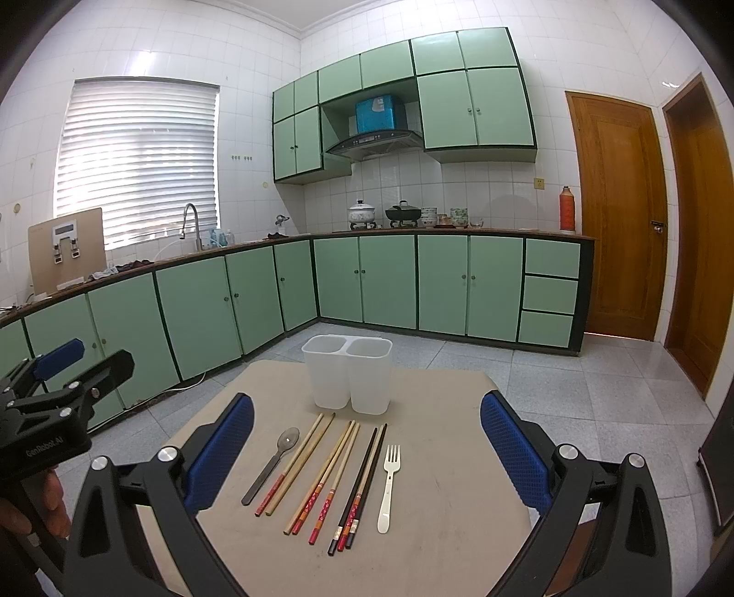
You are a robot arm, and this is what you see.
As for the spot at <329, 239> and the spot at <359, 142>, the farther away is the spot at <329, 239>.
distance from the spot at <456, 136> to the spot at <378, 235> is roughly 0.92 m
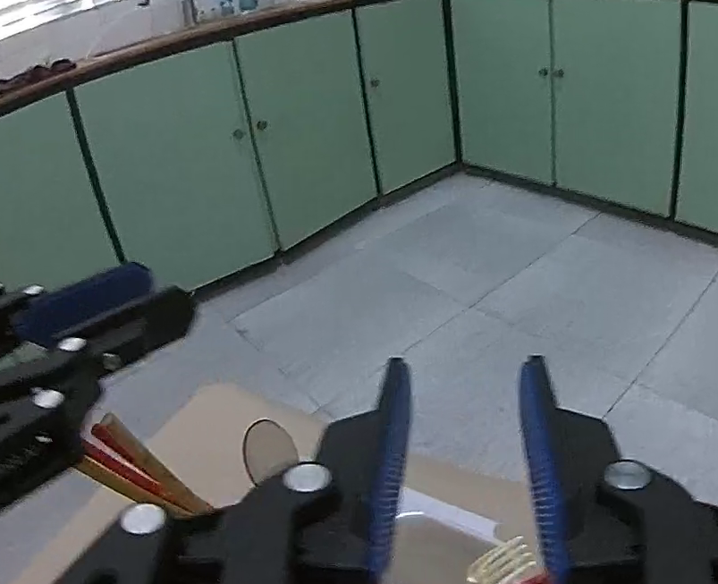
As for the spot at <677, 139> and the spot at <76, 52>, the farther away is the spot at <76, 52>.
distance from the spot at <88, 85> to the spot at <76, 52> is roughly 0.56 m
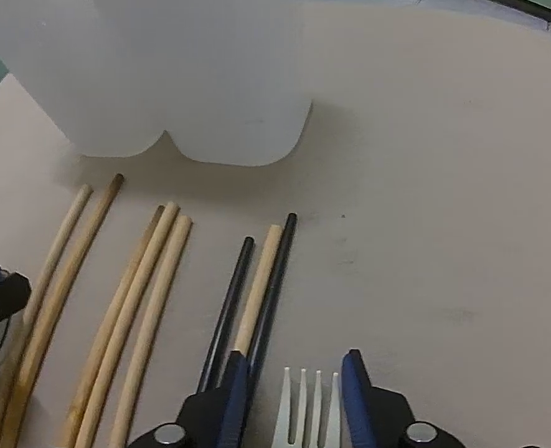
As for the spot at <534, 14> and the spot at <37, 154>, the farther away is the spot at <534, 14>.
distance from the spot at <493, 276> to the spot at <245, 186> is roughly 0.11 m
